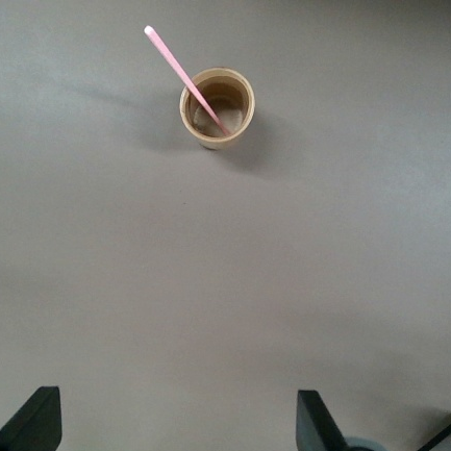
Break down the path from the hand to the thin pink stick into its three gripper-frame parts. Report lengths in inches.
left: 1 inch, up: 9 inches and forward: 9 inches
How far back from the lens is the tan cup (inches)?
roughly 19 inches
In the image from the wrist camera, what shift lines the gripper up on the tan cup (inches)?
right: 1 inch and up: 9 inches
